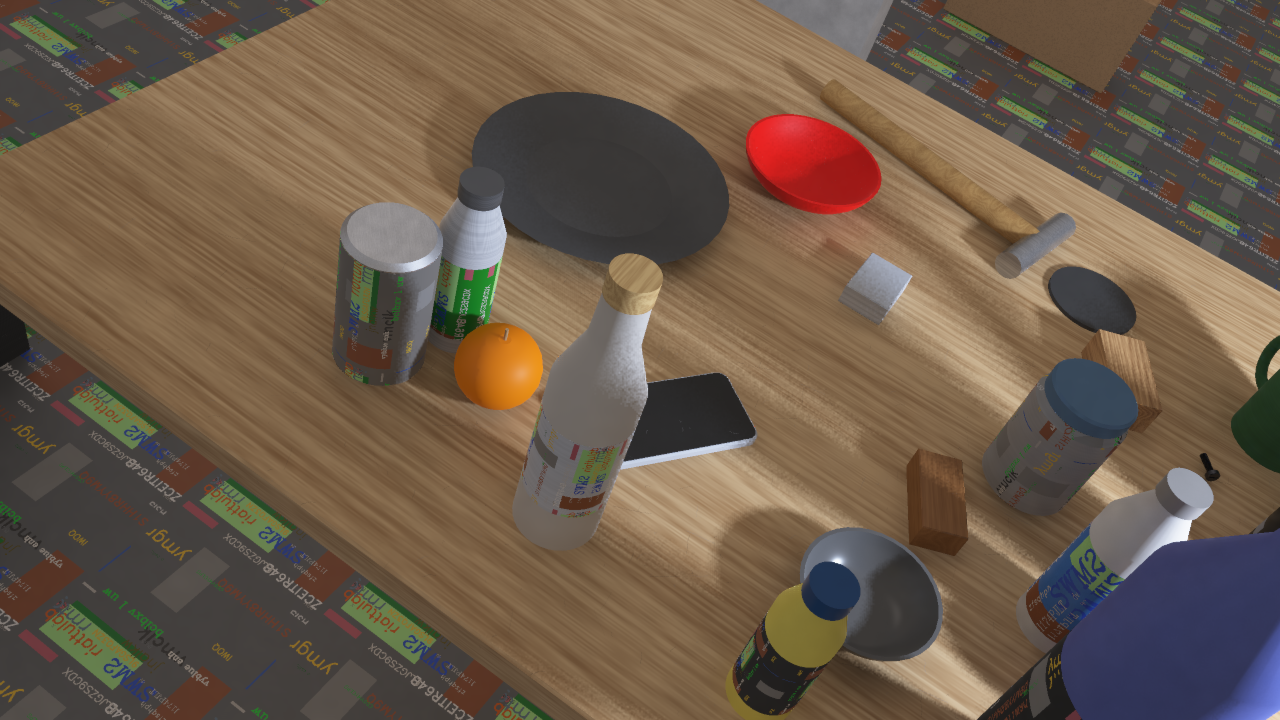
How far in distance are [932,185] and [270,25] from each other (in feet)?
5.964

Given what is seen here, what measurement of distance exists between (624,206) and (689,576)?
1.207 ft

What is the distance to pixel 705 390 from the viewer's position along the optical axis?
2.881 ft

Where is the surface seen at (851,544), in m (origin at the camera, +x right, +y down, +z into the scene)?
(0.148, 0.129, 0.801)

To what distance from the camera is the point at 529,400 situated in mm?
840

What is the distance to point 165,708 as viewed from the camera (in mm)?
1485

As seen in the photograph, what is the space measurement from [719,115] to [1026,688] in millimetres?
673

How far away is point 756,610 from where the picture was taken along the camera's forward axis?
2.519 ft

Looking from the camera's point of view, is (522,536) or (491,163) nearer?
(522,536)

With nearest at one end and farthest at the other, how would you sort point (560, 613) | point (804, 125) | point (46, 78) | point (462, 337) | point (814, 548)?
point (560, 613)
point (814, 548)
point (462, 337)
point (804, 125)
point (46, 78)

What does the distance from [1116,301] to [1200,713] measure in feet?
2.052

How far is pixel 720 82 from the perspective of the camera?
3.873ft

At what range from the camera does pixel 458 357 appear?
800 mm

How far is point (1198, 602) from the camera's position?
52.6 cm

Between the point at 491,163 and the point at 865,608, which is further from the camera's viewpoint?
the point at 491,163

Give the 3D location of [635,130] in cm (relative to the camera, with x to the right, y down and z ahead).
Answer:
(-0.4, -21.5, 107.2)

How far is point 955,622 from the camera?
2.628 ft
